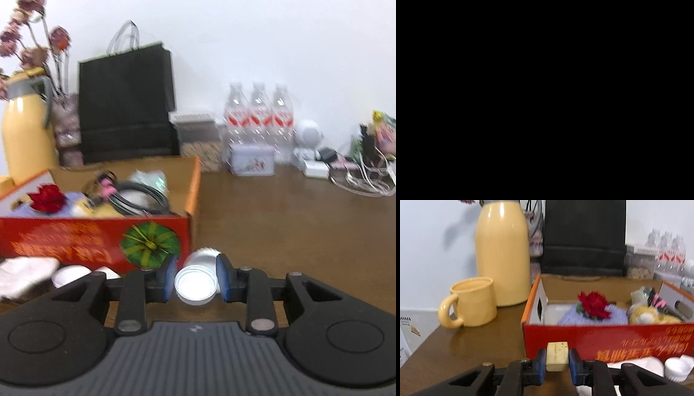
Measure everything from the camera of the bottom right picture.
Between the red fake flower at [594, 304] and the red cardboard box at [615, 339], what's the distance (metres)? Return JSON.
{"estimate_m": 0.080}

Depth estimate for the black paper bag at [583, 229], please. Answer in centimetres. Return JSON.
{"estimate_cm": 49.0}

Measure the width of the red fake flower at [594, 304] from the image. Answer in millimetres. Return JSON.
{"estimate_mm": 45}

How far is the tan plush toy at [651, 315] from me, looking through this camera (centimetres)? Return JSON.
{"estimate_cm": 24.7}

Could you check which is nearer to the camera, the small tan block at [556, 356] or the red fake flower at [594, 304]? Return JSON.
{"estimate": "small tan block"}

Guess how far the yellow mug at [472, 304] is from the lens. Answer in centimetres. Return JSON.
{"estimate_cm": 30.4}

